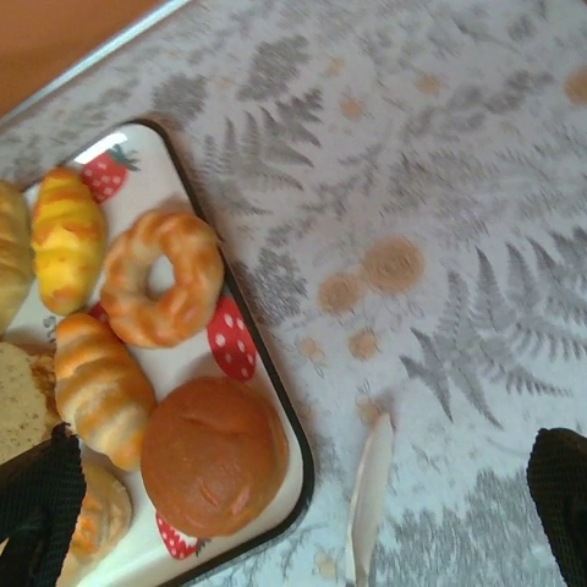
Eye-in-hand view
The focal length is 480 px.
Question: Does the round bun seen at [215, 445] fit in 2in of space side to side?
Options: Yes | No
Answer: No

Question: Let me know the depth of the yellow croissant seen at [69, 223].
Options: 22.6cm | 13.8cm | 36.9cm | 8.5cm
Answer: 36.9cm

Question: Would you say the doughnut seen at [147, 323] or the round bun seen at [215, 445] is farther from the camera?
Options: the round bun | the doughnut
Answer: the doughnut

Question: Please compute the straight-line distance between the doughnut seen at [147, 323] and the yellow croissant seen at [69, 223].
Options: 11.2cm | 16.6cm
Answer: 11.2cm

